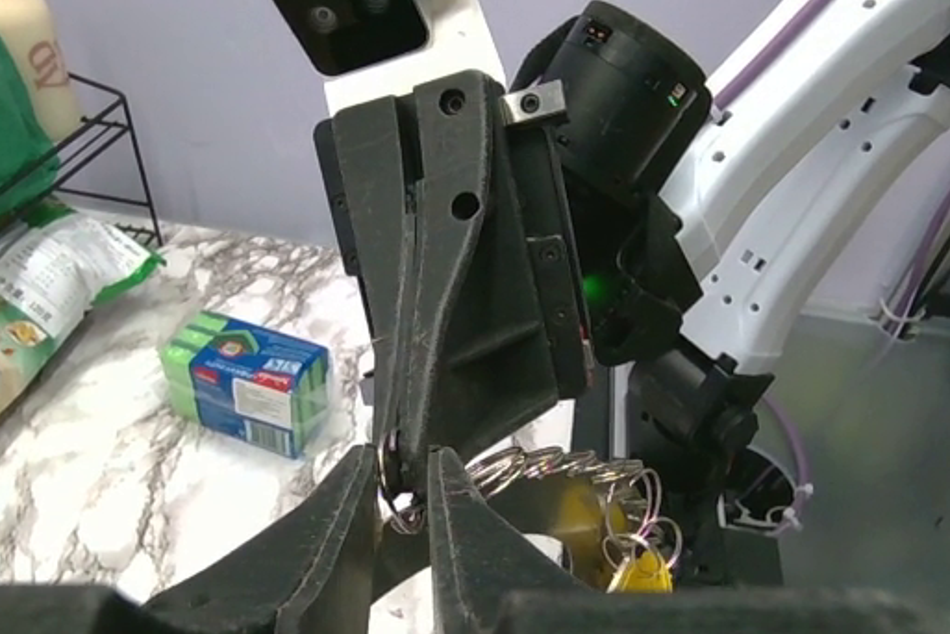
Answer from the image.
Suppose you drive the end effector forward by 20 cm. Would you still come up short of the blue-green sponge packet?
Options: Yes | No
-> Yes
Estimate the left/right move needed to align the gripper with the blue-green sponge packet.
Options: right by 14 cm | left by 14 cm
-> left by 14 cm
